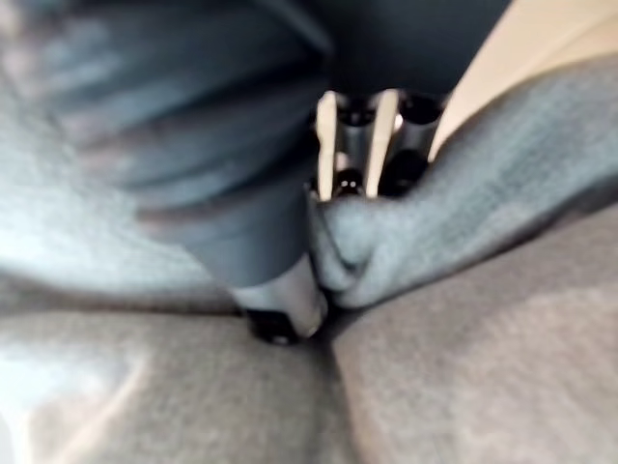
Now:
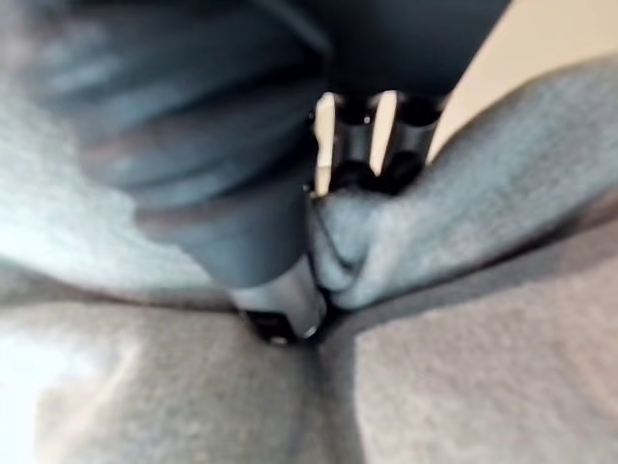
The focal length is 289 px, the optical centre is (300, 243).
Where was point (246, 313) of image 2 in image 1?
on the gripper
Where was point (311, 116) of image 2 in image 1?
on the gripper
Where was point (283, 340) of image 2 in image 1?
on the gripper
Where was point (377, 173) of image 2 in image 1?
on the gripper
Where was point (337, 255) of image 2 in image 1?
moved
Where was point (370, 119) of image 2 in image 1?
on the gripper
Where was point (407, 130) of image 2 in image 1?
on the gripper
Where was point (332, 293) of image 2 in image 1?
moved
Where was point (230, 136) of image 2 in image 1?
on the gripper
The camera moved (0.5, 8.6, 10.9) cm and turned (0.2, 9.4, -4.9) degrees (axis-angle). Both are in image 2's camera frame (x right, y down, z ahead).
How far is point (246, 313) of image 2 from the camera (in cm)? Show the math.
Same point in image 1: it moves with the camera, so can't triangulate
Depth by eye ≈ 8.1 cm
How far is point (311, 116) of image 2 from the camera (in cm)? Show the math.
Same point in image 1: it moves with the camera, so can't triangulate
Depth by eye ≈ 6.4 cm
